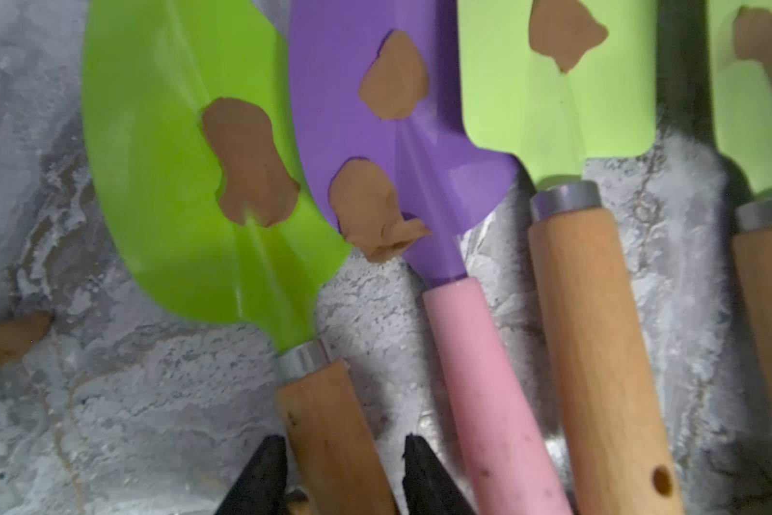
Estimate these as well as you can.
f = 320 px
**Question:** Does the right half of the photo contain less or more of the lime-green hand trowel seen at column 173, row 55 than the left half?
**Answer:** Less.

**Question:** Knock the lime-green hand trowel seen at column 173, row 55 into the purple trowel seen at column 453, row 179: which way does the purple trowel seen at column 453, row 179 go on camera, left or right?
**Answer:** Right.

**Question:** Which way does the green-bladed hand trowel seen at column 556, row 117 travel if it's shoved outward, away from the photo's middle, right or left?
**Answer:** Right.

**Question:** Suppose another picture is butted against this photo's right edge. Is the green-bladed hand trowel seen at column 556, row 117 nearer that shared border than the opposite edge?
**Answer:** Yes.

